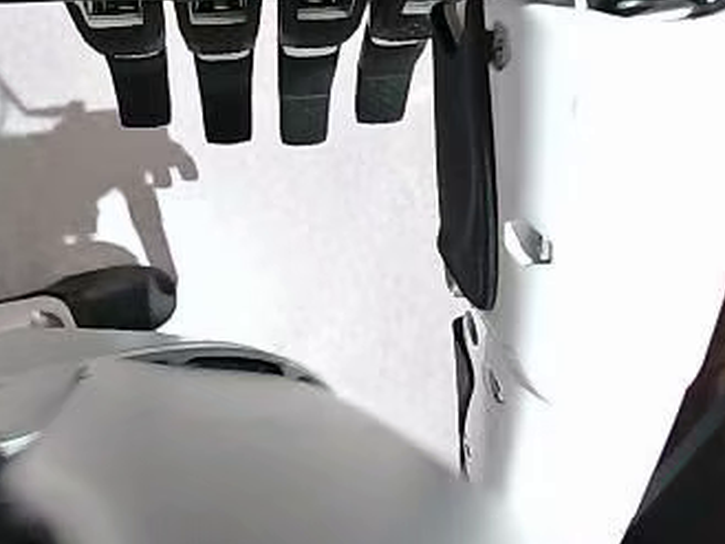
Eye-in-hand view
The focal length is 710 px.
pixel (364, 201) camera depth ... 0.609 m
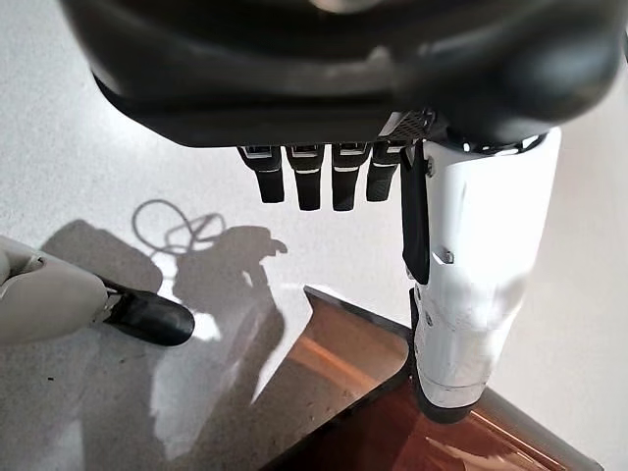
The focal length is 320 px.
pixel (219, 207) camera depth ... 0.538 m
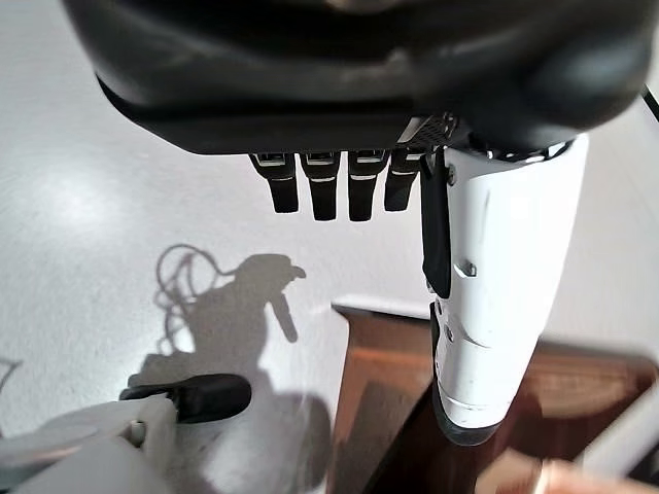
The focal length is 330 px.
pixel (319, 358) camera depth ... 0.563 m
